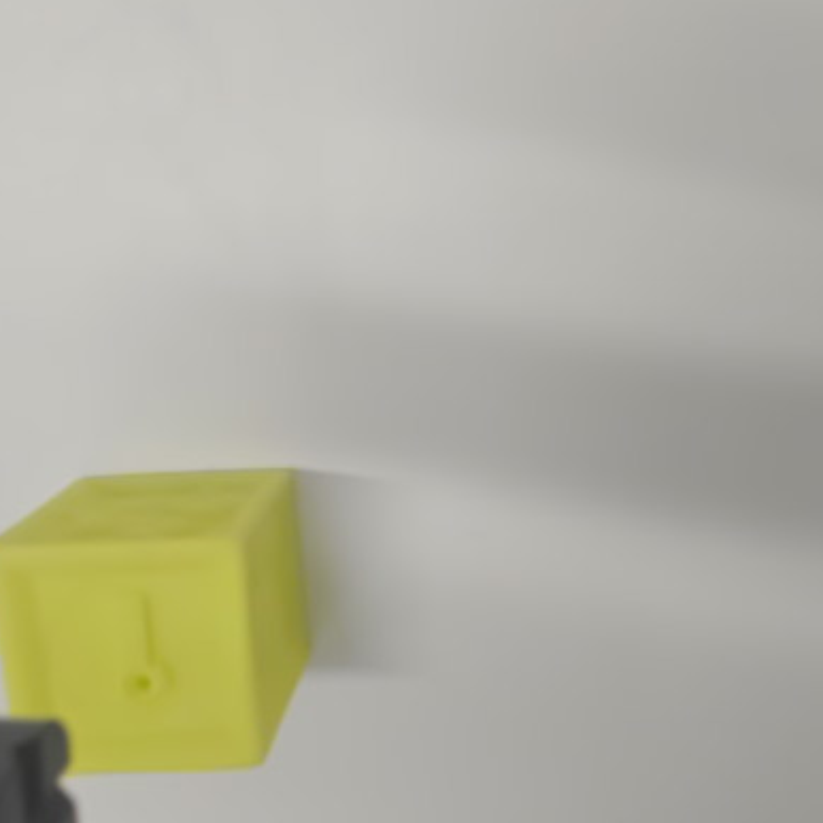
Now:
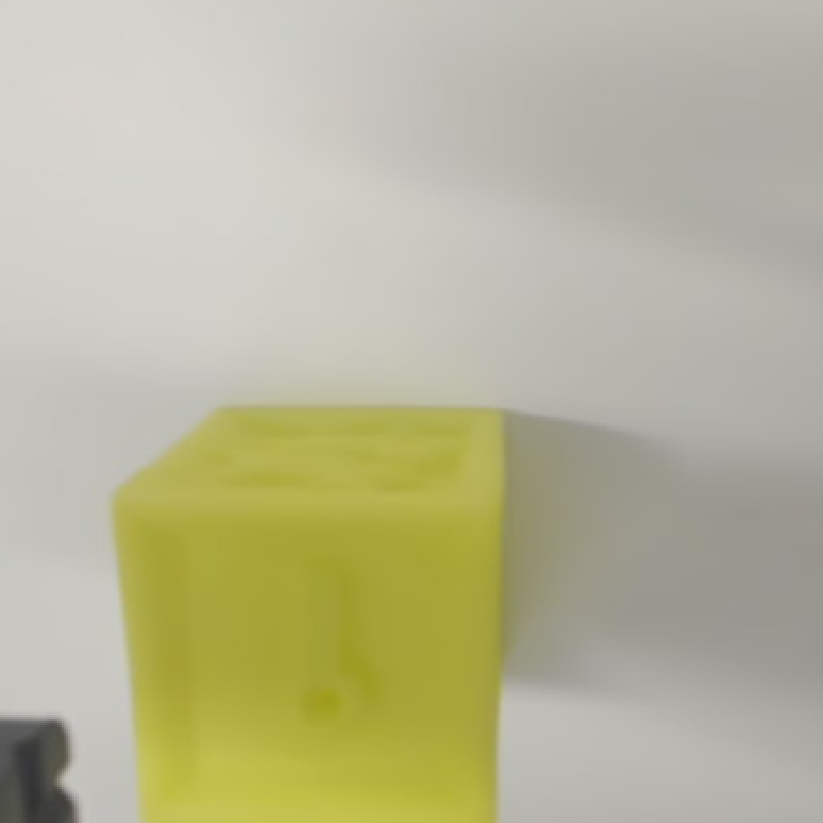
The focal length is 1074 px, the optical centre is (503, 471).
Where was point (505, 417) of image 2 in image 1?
[291, 473]
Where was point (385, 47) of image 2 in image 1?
[177, 227]
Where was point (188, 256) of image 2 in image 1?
[52, 375]
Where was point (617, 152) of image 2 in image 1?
[348, 288]
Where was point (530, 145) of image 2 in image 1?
[286, 287]
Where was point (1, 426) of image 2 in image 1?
out of view
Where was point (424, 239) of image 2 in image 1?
[218, 355]
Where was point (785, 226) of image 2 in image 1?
[472, 333]
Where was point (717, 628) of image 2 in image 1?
[461, 620]
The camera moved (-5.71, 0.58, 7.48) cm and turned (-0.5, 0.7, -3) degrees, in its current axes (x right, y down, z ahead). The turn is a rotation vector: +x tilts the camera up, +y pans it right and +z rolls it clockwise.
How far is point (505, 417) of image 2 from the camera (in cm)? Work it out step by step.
Match in image 1: (291, 473)
Lens distortion: small
With the camera's turn undone = (291, 473) rotated by (0.5, -0.7, 3) degrees = (278, 452)
Disparity in x = 278 - 505 = -227 px
Pixels from centre = 278 - 503 = -225 px
Depth = (focal length * move right - pixels from centre * move ahead) / disparity = (1074 * (-5.71) - (-225) * 7.48) / (-227) = (-6132.54 - (-1683)) / (-227) = -4449.54 / (-227) = 19.6 cm
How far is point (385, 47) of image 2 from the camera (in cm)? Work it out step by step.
Match in image 1: (177, 227)
Lens distortion: small
With the camera's turn undone = (177, 227) rotated by (0.5, -0.7, 3) degrees = (175, 199)
Disparity in x = 175 - 385 = -210 px
Pixels from centre = 175 - 503 = -328 px
Depth = (focal length * move right - pixels from centre * move ahead) / disparity = (1074 * (-5.71) - (-328) * 7.48) / (-210) = (-6132.54 - (-2453.44)) / (-210) = -3679.1 / (-210) = 17.5 cm
